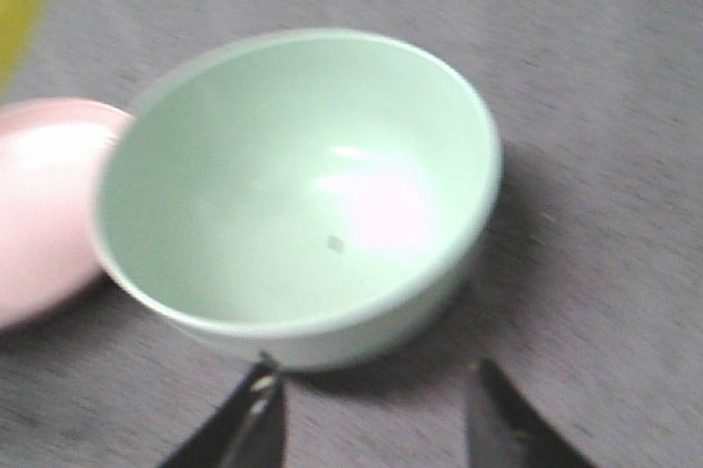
How far off is the green bowl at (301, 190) from the hand's fingertips? Roughly 29.2 cm
Estimate the left/right move needed to align the gripper with the pink plate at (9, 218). Left 24.1 cm
